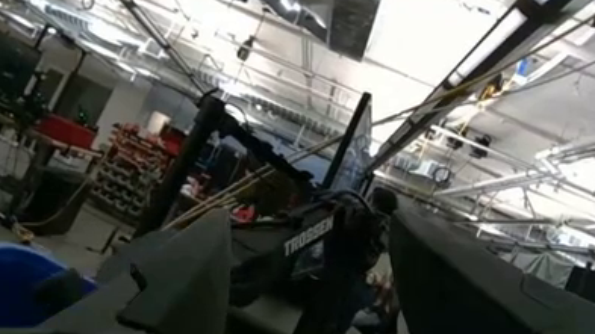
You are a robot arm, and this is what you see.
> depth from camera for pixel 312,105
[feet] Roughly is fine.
17 ft.
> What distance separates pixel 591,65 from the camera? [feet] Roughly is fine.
11 ft.
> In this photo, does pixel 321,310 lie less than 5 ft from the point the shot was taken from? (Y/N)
Y.
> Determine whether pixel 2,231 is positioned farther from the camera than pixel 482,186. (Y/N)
N.
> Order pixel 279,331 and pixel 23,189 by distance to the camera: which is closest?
Pixel 279,331.
